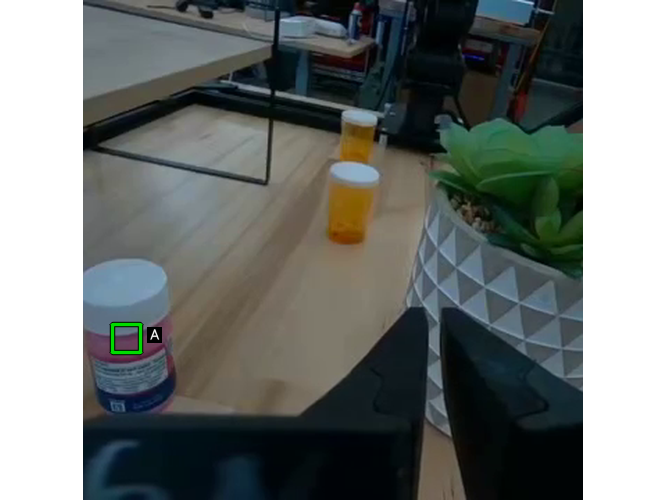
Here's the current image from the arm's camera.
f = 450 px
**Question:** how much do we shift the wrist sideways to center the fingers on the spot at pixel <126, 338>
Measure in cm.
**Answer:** 13.4 to the left

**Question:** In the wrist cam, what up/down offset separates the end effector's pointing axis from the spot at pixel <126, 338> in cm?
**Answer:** 5.0 down

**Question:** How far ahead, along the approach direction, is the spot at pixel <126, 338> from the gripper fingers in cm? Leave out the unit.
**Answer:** 8.1

